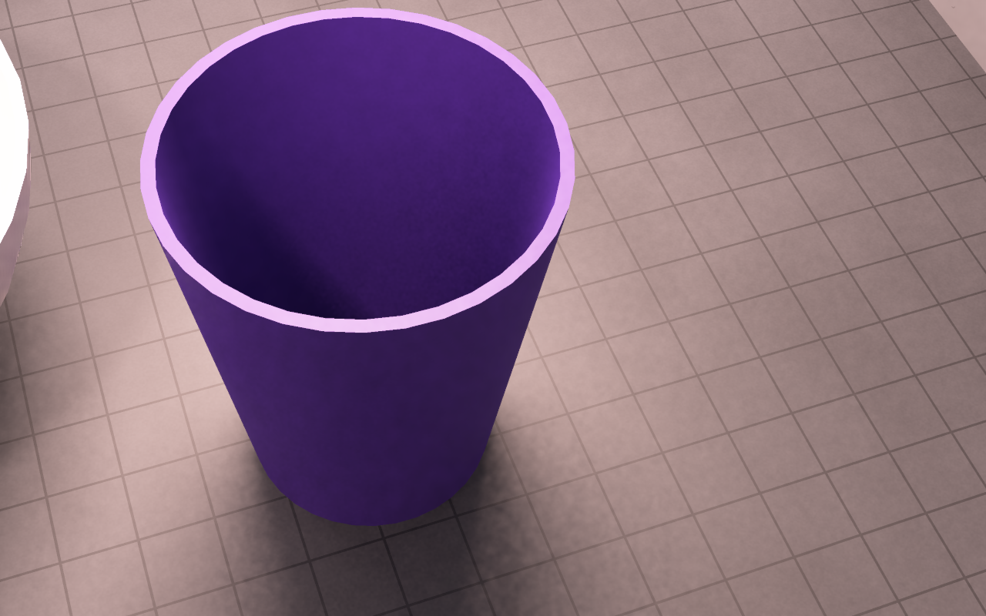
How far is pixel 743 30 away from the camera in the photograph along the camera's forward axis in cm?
46.9

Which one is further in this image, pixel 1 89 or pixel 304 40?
pixel 1 89

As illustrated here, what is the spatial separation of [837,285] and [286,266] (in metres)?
0.159

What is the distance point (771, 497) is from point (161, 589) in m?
0.155

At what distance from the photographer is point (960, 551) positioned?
1.180 ft

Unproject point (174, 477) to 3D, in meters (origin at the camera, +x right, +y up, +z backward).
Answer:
(-0.081, -0.043, -0.362)

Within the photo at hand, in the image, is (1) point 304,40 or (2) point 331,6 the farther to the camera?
(2) point 331,6

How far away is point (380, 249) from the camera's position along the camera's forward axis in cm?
36.7

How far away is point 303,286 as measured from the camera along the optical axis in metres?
0.368

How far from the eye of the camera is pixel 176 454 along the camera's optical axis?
366 mm

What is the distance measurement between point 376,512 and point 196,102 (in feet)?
0.360

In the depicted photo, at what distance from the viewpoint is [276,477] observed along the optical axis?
1.151 feet

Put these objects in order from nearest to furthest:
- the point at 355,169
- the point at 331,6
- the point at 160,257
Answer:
the point at 355,169 < the point at 160,257 < the point at 331,6

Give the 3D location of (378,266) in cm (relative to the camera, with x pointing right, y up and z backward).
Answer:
(-3.0, 1.1, -37.1)

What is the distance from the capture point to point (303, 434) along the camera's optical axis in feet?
1.021

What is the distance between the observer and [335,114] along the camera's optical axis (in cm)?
33.3

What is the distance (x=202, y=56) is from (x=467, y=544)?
18.9 centimetres

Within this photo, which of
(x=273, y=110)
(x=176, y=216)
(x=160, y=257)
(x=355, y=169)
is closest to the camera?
(x=176, y=216)

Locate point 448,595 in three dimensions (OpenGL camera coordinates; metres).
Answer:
(-0.011, -0.070, -0.346)

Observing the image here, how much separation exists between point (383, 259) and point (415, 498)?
0.211 ft

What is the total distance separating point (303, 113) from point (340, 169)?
0.020m

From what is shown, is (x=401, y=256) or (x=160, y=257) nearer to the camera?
(x=401, y=256)

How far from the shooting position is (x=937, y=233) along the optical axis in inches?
16.59
